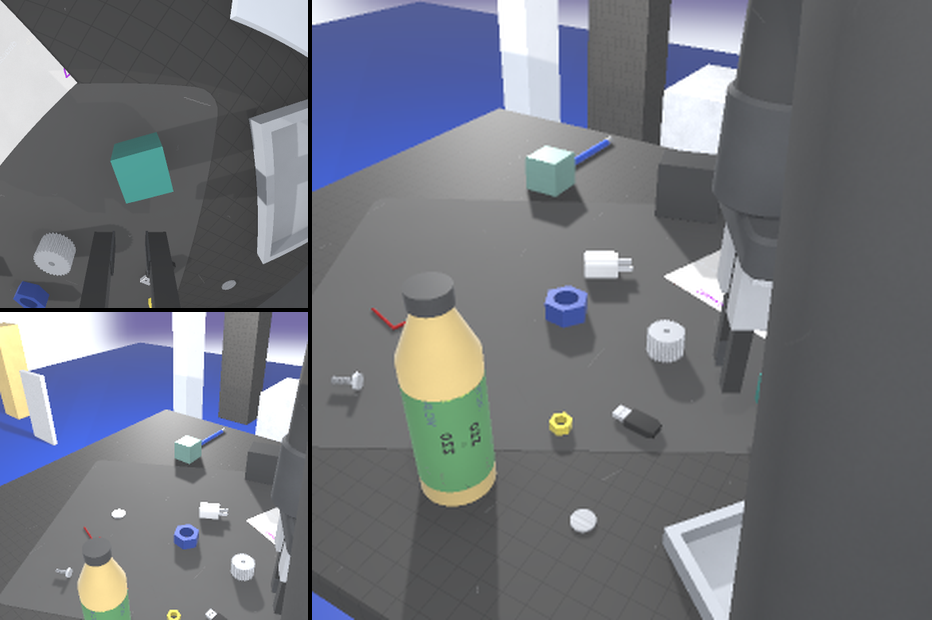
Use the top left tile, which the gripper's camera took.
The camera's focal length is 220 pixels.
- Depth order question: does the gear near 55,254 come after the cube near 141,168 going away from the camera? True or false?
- true
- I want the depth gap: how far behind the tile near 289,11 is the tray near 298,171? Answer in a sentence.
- The tray near 298,171 is 5.4 centimetres farther back.
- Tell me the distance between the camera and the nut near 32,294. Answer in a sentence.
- The camera is 18.1 centimetres from the nut near 32,294.
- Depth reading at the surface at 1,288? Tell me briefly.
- 20.1 centimetres, roughly.
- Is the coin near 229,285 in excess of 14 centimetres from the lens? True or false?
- true
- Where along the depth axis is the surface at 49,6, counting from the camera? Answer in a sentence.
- It's 10.6 centimetres away.
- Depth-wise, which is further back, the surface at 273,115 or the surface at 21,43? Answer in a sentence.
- The farther one is the surface at 273,115.
